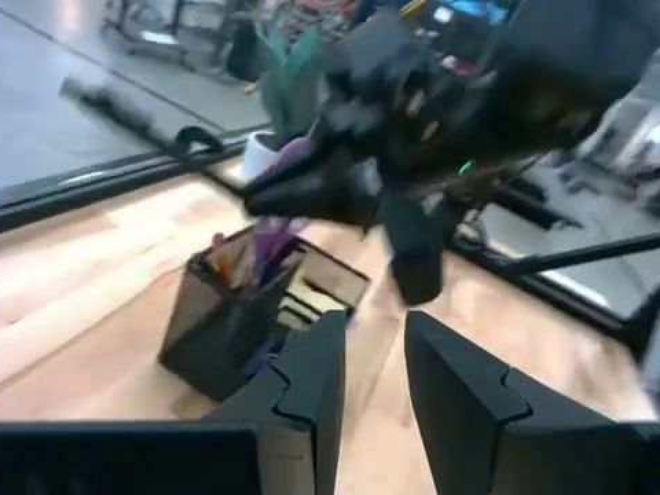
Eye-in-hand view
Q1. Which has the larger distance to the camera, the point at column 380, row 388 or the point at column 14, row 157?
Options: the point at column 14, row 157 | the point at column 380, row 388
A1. the point at column 14, row 157

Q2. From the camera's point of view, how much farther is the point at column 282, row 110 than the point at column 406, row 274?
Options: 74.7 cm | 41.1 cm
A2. 41.1 cm

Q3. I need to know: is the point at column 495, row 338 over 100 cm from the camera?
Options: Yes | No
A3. No

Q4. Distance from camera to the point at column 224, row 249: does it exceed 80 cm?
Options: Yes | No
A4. No

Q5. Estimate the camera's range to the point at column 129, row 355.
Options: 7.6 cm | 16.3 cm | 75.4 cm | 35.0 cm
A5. 35.0 cm

